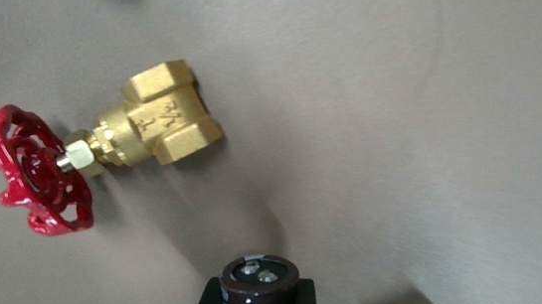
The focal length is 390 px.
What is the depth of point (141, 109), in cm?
13.8
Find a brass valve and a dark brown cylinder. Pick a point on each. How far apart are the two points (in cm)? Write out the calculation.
Brass valve: at (163, 120), depth ≈ 14.0 cm
Dark brown cylinder: at (258, 283), depth ≈ 13.6 cm
Offset in the image plane ≈ 6.8 cm
Depth offset = 14.0 - 13.6 = 0.4 cm
Distance = sqrt(offset in the image plane^2 + depth offset^2) = sqrt(6.8^2 + 0.4^2) = 6.8 cm
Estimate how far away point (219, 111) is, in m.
0.16
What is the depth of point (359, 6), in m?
0.15
